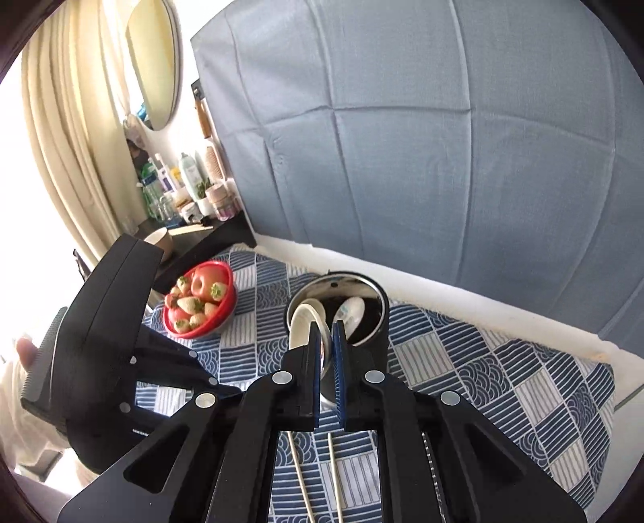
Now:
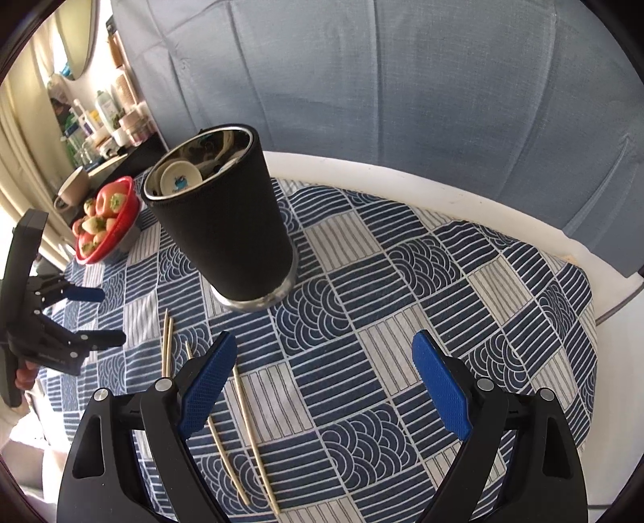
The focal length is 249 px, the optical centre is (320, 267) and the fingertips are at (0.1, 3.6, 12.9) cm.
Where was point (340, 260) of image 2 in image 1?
[421, 376]
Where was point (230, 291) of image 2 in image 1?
[330, 394]
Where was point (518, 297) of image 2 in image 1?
[551, 401]
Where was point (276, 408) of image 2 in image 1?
[362, 484]
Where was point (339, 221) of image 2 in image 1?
[423, 342]
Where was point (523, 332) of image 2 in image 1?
[550, 428]
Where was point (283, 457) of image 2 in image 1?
[360, 518]
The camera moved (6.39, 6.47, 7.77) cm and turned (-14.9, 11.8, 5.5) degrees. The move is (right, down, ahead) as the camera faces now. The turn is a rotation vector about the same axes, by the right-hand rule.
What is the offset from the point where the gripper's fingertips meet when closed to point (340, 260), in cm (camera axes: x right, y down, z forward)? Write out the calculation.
In image 1: (421, 376)
Lens distortion: too large to triangulate
Depth ~ 28.6 cm
Right of the camera = (x - centre x) * depth / focal length = (340 - 320) * 28.6 / 249 = 2.3 cm
Down from the camera = (y - centre y) * depth / focal length = (260 - 267) * 28.6 / 249 = -0.8 cm
From the fingertips = (right, down, depth) - fingertips = (2.3, -0.8, 28.6) - (0.1, 3.6, 12.9) = (2.2, -4.4, 15.7) cm
Between the fingers? no
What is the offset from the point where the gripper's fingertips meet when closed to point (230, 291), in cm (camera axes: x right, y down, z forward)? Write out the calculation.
In image 1: (330, 394)
Lens distortion: too large to triangulate
Depth ~ 24.2 cm
Right of the camera ~ -9.3 cm
Down from the camera ~ 2.5 cm
From the fingertips = (right, down, depth) - fingertips = (-9.3, 2.5, 24.2) - (0.1, 3.6, 12.9) = (-9.4, -1.1, 11.3) cm
Between the fingers? no
